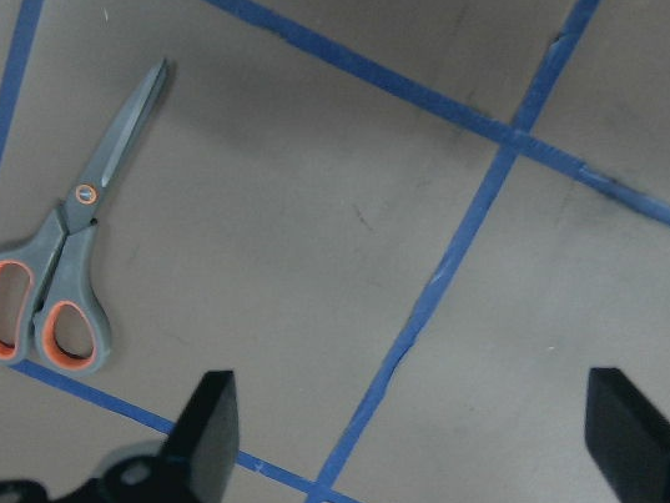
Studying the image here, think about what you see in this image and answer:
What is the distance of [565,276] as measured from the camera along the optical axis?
0.292m

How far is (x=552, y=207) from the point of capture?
0.931 feet

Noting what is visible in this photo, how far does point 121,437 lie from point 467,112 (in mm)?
262

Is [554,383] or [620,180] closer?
[620,180]

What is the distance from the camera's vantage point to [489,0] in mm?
262

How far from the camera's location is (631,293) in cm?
29.2

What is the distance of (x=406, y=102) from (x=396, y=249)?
0.073m

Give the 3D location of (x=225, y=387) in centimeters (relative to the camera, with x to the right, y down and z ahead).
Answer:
(-2.4, 3.0, 13.1)

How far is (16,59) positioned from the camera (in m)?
0.289

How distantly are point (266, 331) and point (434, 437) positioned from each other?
0.111 m

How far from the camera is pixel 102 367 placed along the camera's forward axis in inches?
12.97

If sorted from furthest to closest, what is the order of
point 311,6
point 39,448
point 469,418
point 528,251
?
point 39,448 > point 469,418 > point 528,251 > point 311,6

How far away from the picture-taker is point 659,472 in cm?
10.2

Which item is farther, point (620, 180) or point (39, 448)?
point (39, 448)

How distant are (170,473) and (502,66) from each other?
0.775 feet

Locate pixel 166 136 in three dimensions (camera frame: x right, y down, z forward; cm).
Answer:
(-8.4, -5.8, 29.3)

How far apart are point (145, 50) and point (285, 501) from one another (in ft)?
0.843

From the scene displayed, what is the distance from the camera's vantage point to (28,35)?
0.286 meters

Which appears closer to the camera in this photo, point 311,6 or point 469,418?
point 311,6

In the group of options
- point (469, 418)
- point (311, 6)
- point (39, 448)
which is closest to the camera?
point (311, 6)

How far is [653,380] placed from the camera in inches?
11.92

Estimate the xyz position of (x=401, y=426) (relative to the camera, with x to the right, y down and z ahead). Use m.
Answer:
(0.037, 0.097, 0.322)

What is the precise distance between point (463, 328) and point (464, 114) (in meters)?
0.112
